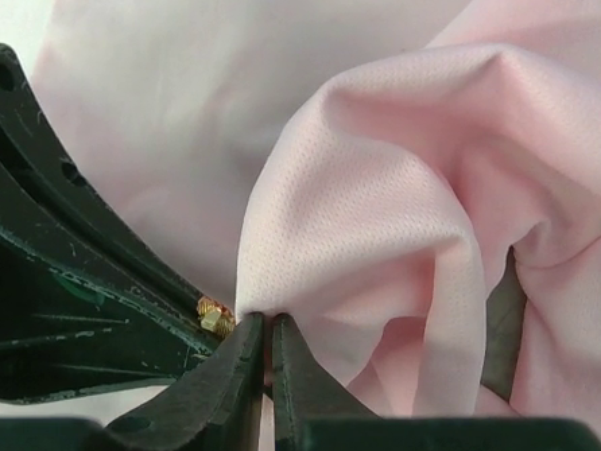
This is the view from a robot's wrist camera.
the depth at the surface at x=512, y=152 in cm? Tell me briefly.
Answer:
Looks like 16.4 cm.
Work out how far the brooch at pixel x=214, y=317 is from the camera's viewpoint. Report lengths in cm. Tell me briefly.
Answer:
Maybe 16.1 cm.
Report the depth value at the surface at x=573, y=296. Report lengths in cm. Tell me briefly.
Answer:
16.8 cm, roughly.
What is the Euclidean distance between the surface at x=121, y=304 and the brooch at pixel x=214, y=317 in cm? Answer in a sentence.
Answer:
That's roughly 2.8 cm.
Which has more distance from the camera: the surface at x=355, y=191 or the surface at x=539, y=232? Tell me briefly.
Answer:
The surface at x=539, y=232, by depth.
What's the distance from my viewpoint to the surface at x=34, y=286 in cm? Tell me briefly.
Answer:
Maybe 15.3 cm.
